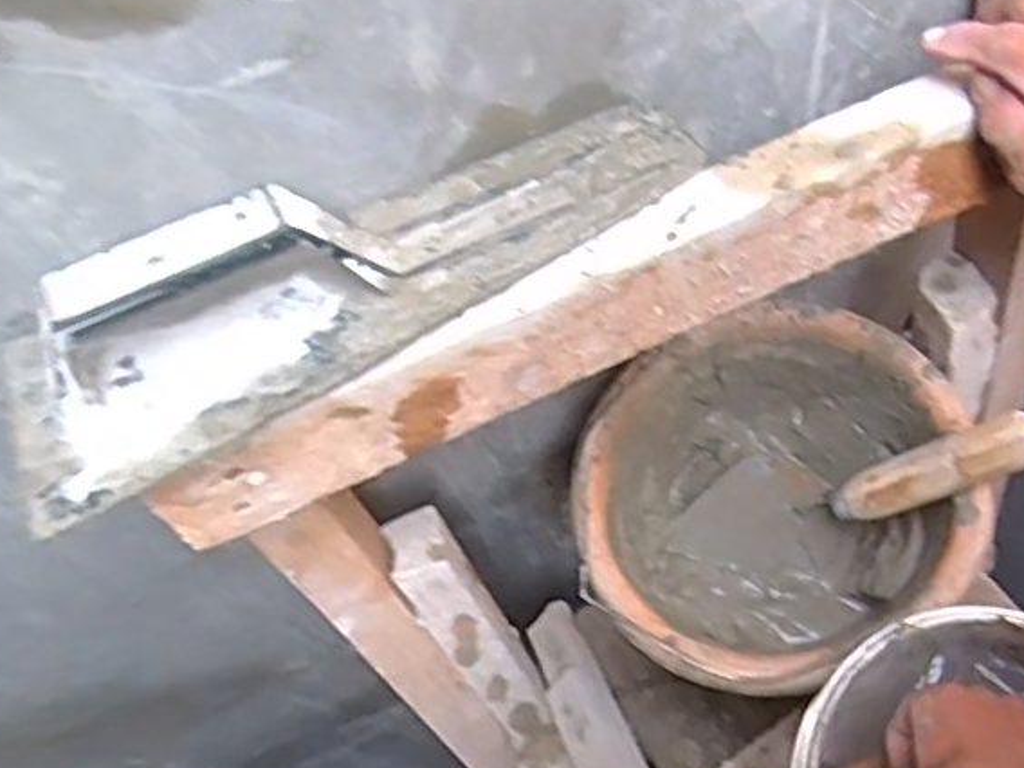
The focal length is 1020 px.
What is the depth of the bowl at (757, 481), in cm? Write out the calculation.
Opposite edges: (570, 500), (1000, 500)
True size ≈ 29.0 cm
Size in the image = 1000 - 570 = 430 px
Depth = focal length × true size / size in the image = 1020 × 29.0 / 430 = 68.8 cm
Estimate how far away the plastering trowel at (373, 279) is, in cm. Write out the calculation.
Opposite edges: (16, 469), (673, 121)
True size ≈ 29.8 cm
Size in the image = √((673 - 16)² + (469 - 121)²) = 743 px
Depth = focal length × true size / size in the image = 1020 × 29.8 / 743 = 40.9 cm
